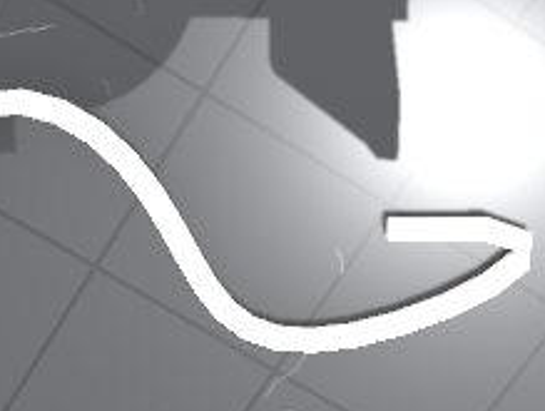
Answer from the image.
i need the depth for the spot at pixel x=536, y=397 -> About 0.215 m from the camera.
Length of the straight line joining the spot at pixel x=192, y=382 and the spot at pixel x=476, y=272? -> It's about 0.071 m.
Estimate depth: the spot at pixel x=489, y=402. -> 0.215 m, roughly.
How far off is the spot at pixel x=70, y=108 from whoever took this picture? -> The depth is 0.190 m.
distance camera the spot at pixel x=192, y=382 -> Depth: 0.216 m.
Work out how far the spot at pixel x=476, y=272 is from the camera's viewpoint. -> Around 0.204 m.
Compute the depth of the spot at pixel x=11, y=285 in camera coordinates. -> 0.209 m or so.
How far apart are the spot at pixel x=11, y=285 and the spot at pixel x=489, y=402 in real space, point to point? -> About 0.115 m.
